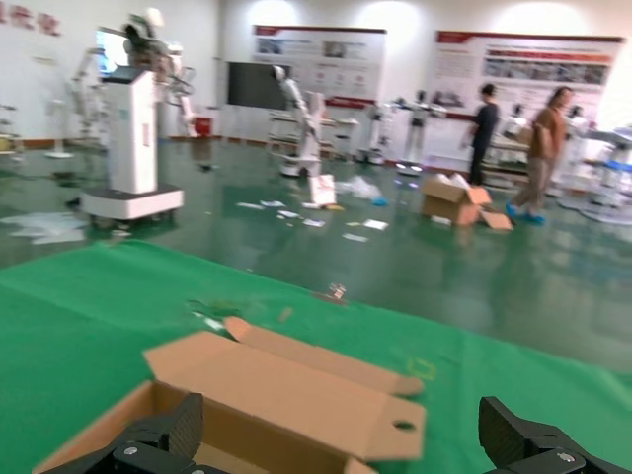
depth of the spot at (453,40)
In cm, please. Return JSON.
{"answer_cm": 598.5}
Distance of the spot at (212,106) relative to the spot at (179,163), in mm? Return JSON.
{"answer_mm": 2058}
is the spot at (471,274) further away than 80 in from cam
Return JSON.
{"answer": true}
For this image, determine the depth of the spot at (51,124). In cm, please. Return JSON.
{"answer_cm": 517.0}
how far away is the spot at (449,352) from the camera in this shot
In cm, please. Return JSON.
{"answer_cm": 61.4}
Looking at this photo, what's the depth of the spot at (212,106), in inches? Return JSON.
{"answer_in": 276.6}
